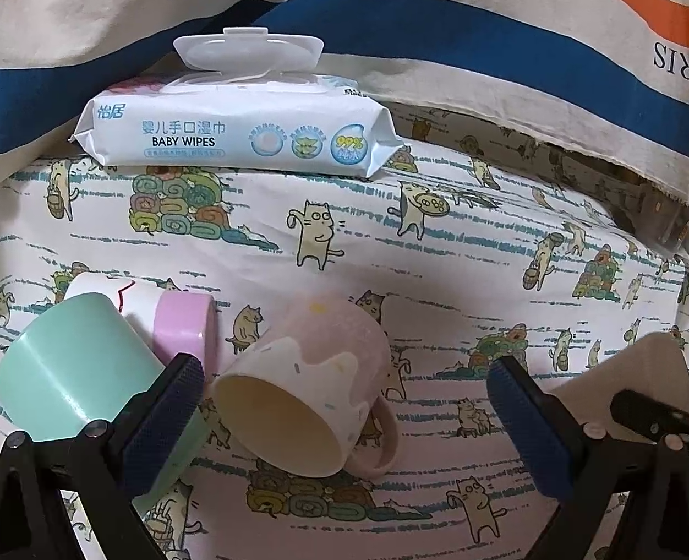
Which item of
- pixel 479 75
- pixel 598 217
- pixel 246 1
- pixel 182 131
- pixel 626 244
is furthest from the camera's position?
pixel 598 217

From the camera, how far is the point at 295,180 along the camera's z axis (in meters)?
0.208

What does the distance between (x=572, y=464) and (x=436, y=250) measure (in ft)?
0.649

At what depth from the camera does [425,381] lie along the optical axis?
0.914 ft

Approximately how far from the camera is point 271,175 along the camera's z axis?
20.5 cm

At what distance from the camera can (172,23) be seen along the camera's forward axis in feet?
0.517

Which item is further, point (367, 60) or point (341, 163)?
point (367, 60)

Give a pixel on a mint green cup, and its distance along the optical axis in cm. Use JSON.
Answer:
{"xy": [64, 376], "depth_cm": 10.1}

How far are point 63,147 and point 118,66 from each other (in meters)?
0.076

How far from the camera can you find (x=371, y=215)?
0.223 m

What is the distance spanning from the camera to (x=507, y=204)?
0.264 metres

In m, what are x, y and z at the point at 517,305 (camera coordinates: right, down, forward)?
(0.157, 0.025, 0.279)

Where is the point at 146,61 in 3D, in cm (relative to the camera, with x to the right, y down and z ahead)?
(-14.4, -15.5, 17.5)

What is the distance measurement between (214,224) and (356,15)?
193 millimetres

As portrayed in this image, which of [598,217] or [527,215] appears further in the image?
[598,217]

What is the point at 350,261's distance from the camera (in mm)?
241

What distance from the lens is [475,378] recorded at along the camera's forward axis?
0.290 meters

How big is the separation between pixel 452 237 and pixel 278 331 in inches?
5.62
